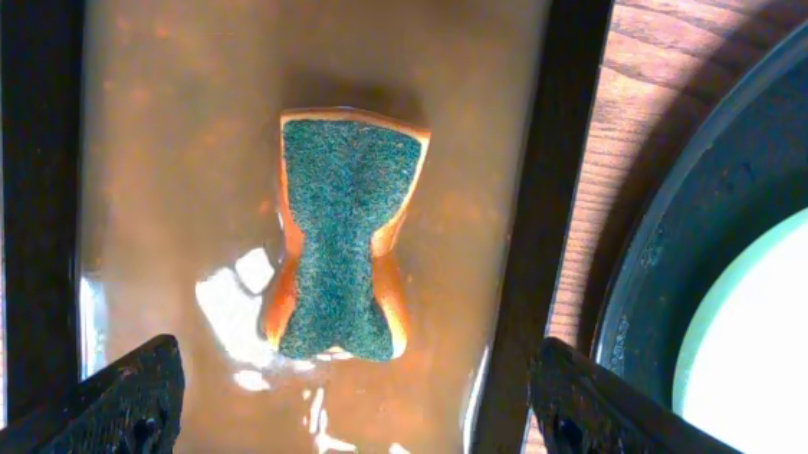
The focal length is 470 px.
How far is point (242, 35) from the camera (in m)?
0.18
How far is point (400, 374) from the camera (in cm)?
20.4
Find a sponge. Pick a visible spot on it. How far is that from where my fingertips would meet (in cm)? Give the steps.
Where the fingertips would meet: at (353, 362), depth ≈ 9.5 cm
Sponge: at (351, 153), depth ≈ 16.0 cm
Forward = object depth − fingertip depth = 16.0 − 9.5 = 6.5 cm
Right of the fingertips ≈ -0.1 cm
Down from the fingertips ≈ -4.9 cm
Distance = √(forward² + right² + down²) = √(6.5² + (-0.1)² + (-4.9)²) = 8.1 cm
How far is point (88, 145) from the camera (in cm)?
18.0
